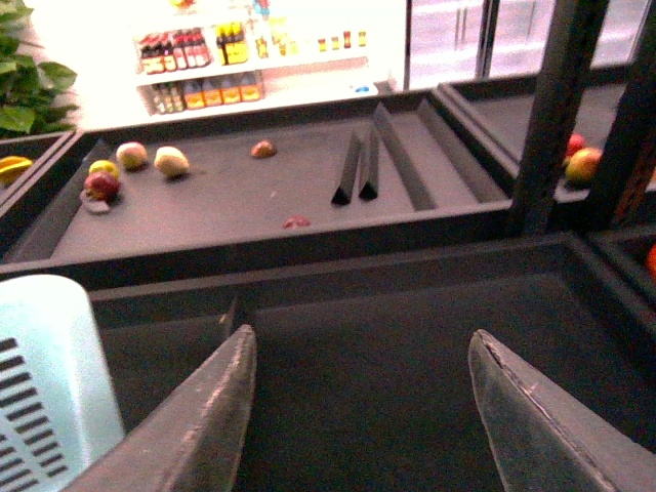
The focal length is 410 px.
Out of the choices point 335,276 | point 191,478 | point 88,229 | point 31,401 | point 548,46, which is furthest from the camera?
point 88,229

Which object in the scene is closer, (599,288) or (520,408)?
(520,408)

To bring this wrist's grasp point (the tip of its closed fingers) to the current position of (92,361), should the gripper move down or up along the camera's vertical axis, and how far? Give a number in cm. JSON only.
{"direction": "down", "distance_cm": 4.0}

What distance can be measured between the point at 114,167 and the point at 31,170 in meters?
0.214

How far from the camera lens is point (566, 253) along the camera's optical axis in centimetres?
69.6

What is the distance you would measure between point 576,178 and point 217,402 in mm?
1031

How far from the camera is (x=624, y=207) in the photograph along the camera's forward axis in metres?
0.681

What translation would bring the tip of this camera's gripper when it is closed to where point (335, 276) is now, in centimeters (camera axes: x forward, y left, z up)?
(59.5, -0.5, -2.1)

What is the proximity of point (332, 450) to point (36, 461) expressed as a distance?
1.068 ft

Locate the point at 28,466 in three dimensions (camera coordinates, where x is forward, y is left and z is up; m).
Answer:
(0.295, 0.219, -0.158)

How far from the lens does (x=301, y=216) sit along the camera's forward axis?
0.936 metres

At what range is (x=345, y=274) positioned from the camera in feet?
2.277

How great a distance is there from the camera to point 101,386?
0.221m

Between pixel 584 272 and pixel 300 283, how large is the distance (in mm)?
464

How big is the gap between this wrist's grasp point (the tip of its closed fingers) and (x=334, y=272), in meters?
0.590

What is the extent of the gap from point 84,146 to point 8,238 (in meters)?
0.508

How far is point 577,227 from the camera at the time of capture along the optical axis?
0.763 meters

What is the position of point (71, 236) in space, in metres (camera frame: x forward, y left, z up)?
(0.968, 0.615, 0.035)

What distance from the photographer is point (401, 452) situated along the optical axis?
0.504 m

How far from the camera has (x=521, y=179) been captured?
687 mm

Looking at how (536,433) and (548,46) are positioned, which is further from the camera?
(548,46)

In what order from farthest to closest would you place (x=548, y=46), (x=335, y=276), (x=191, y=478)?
(x=335, y=276), (x=548, y=46), (x=191, y=478)

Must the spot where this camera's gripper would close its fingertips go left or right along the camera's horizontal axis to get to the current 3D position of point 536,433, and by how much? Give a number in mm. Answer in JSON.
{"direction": "right", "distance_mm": 30}

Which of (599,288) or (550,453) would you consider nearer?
(550,453)

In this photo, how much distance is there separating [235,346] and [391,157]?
3.661 ft

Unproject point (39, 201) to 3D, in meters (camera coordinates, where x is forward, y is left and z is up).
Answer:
(1.033, 0.738, 0.126)

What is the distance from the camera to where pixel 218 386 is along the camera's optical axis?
7.5 centimetres
